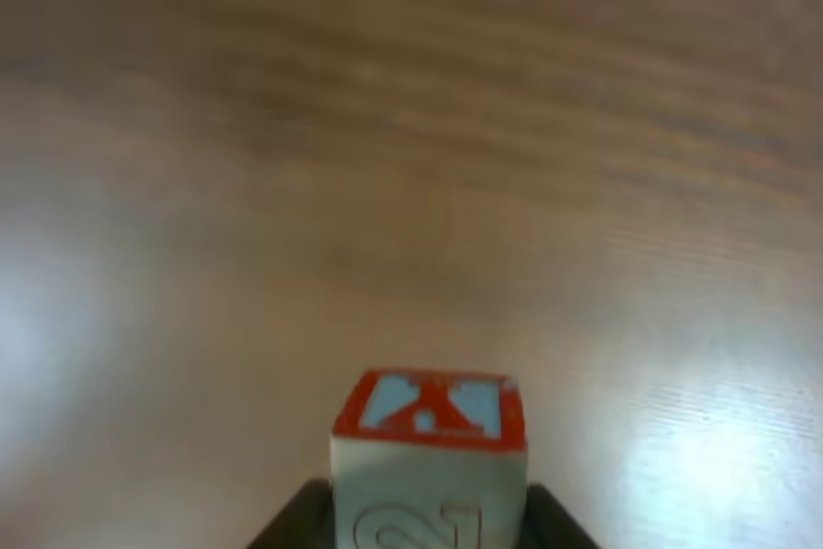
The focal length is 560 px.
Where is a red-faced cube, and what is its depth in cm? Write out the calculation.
Position in the image: (426, 445)
Opposite edges: (334, 487), (524, 497)
Size in pixels = sqrt((524 - 334)^2 + (497 - 487)^2) = 190 px
Actual size ≈ 2.9 cm
Distance = focal length * actual size / size in pixels = 560 * 2.9 / 190 = 8.5 cm
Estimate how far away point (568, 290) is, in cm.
19.5
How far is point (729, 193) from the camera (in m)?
0.181
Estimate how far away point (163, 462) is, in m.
0.231
